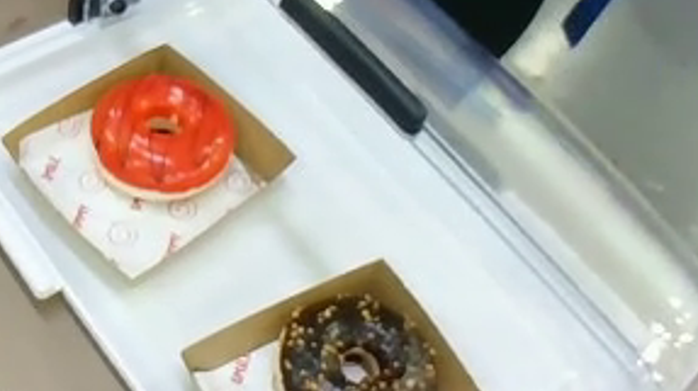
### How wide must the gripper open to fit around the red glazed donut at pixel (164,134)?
About 89 millimeters.

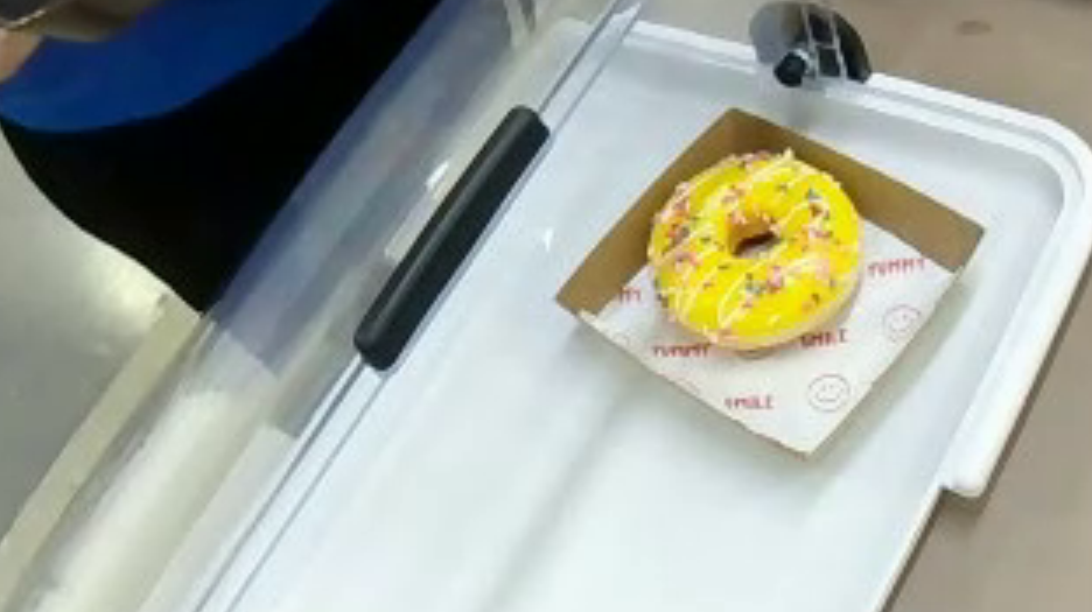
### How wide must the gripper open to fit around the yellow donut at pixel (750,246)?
About 92 millimeters.

